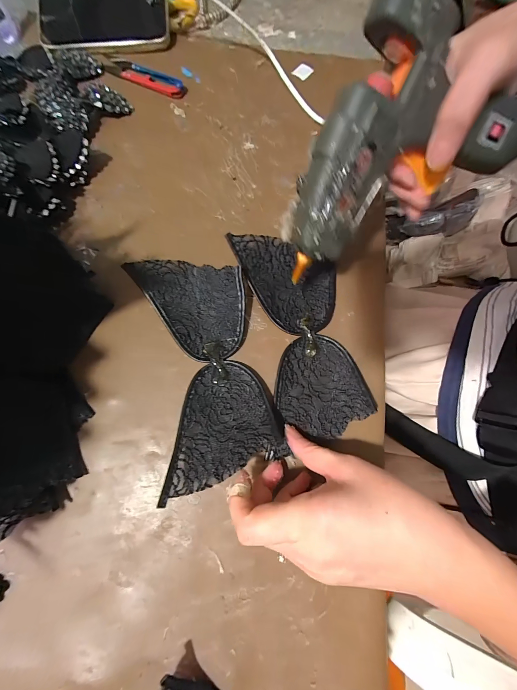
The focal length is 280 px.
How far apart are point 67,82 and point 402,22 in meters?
0.372

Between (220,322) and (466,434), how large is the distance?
279 millimetres

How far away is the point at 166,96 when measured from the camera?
34.8cm

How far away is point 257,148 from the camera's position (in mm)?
331

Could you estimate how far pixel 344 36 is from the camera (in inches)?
15.03

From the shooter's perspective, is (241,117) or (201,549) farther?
(241,117)

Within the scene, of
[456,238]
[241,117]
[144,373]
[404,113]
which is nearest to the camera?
[404,113]

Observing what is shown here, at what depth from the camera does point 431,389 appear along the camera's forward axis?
319 millimetres

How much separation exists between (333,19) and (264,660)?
0.708 m

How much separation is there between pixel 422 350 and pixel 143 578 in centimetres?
36.3

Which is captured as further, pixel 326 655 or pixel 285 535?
pixel 326 655

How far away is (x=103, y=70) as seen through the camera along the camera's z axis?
36.1 centimetres

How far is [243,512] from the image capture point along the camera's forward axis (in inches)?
6.74

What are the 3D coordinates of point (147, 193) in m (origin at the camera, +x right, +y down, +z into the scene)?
(-0.120, -0.163, 0.311)

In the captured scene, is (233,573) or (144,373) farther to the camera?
(144,373)

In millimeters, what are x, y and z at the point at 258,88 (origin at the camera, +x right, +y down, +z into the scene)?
(1, -313, 352)

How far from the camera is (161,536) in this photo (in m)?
0.222

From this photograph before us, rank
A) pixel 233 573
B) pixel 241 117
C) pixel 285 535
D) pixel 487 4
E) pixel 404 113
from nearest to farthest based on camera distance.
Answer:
1. pixel 285 535
2. pixel 404 113
3. pixel 233 573
4. pixel 241 117
5. pixel 487 4

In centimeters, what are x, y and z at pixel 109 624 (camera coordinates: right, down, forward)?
(-10.8, 20.4, 20.3)

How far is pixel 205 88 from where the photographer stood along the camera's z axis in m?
0.352

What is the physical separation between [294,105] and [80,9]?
0.310m

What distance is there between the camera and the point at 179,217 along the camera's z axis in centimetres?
30.0

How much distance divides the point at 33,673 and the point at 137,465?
14.6 cm
